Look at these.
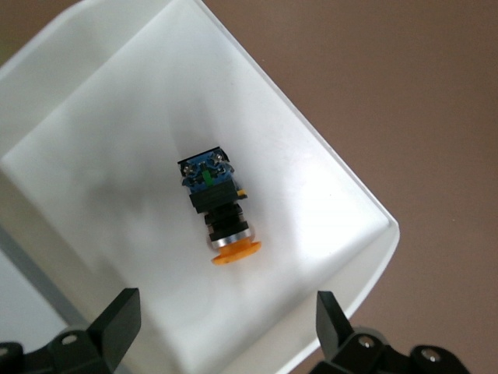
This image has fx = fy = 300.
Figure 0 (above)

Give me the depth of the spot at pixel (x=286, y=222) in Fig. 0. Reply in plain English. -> Relative to the camera, the spot at pixel (x=286, y=222) in Fig. 0 sits at a depth of 9.4 inches.
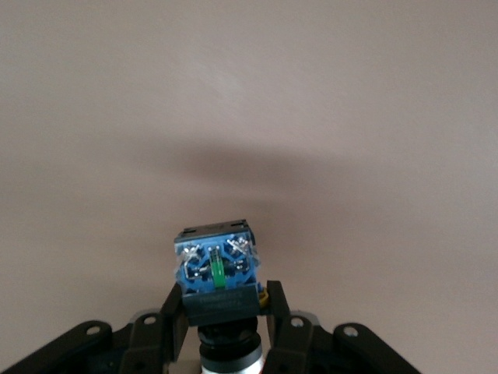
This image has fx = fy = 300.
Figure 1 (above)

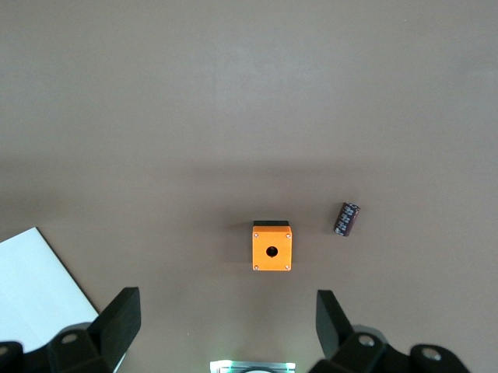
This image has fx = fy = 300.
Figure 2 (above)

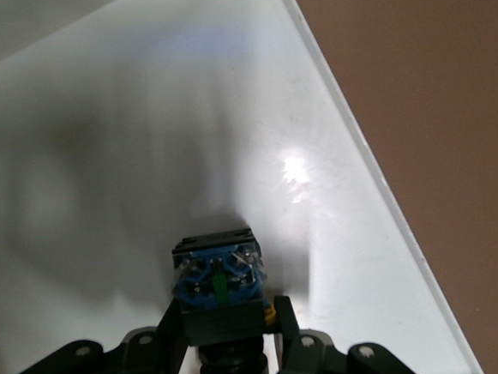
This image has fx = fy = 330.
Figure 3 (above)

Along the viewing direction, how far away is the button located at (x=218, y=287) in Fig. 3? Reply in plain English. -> The button located at (x=218, y=287) in Fig. 3 has a depth from the camera of 5.1 inches.
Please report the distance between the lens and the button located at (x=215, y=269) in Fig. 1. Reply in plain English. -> The estimated depth of the button located at (x=215, y=269) in Fig. 1 from the camera is 5.2 inches.
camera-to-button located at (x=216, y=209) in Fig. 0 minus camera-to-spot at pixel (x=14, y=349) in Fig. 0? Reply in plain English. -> Subtracting the depth of the spot at pixel (x=14, y=349) in Fig. 0 from that of the button located at (x=216, y=209) in Fig. 0 gives 4.4 inches.
